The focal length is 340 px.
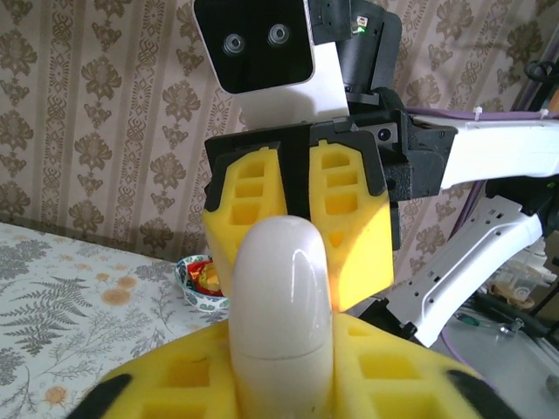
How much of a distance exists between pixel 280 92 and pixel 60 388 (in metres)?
0.406

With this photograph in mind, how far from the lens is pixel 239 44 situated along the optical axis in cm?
13.3

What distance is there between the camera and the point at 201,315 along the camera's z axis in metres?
0.541

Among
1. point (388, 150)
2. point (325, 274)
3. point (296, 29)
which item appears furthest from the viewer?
point (388, 150)

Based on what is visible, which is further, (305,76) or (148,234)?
(148,234)

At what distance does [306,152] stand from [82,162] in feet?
2.043

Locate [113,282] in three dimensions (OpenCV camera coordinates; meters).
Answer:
(-0.275, 0.118, 0.551)

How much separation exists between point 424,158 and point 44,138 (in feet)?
2.179

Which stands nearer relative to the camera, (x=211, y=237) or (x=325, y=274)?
(x=325, y=274)

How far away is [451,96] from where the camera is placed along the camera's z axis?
2.135 feet

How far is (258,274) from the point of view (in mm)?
64

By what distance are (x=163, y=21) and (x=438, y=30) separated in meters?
0.481

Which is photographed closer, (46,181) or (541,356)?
(46,181)

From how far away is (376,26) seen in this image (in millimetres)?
207

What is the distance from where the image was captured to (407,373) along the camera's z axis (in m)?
0.065

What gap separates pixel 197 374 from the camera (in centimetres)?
6.7

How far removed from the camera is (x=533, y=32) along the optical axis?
61.8 centimetres

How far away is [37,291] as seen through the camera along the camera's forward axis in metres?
0.483

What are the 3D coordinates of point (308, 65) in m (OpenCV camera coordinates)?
(0.011, -0.059, 0.138)

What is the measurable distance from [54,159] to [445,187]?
66.8cm

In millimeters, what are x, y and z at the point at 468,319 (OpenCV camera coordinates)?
(415, 243, 752)

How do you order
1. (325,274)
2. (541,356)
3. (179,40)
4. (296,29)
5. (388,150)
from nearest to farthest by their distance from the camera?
(325,274) → (296,29) → (388,150) → (179,40) → (541,356)

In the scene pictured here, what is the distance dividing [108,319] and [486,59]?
0.780 meters
